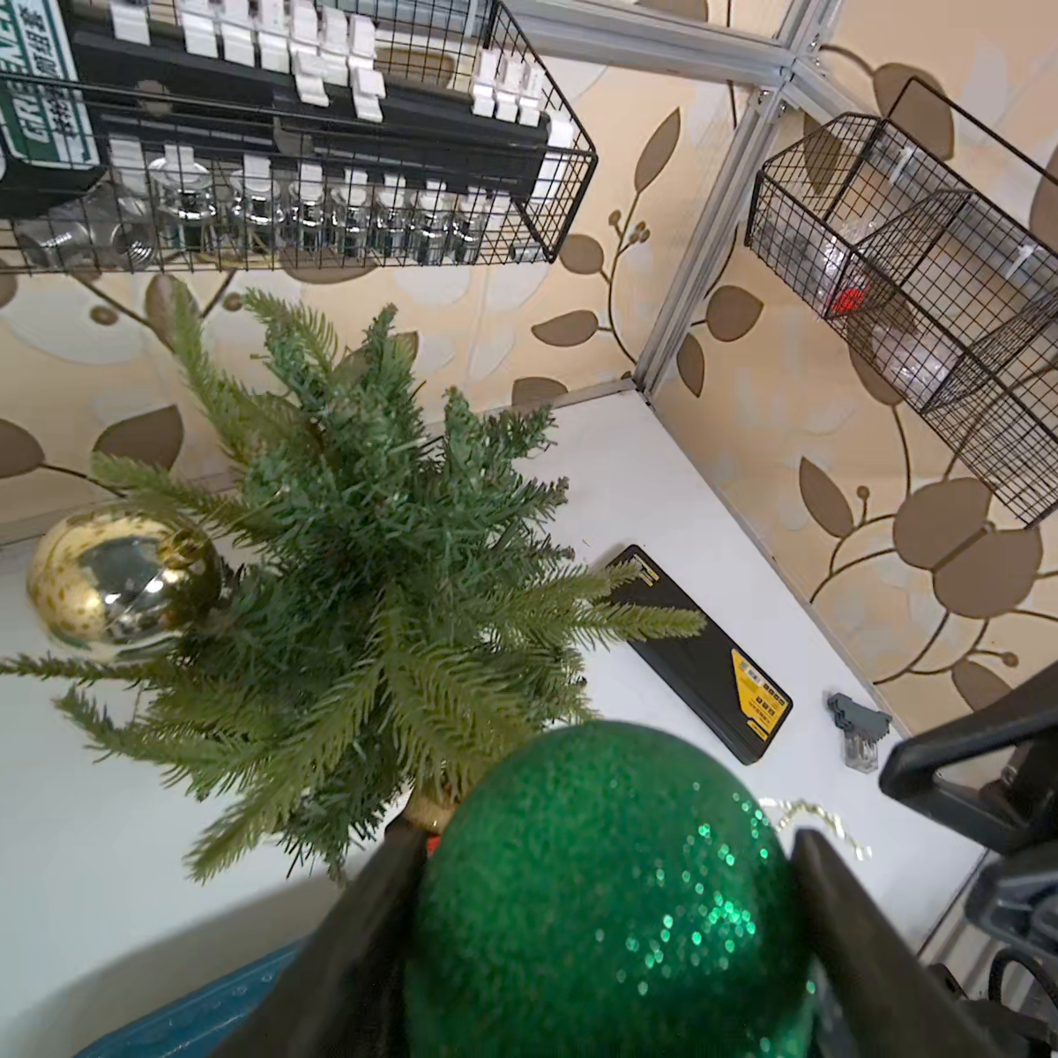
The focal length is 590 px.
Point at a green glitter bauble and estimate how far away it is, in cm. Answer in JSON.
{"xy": [607, 905], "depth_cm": 6.7}
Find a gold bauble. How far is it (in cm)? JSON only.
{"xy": [125, 570], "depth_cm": 20.9}
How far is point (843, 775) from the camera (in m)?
0.641
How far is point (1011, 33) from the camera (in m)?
0.499
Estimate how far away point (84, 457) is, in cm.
53.0
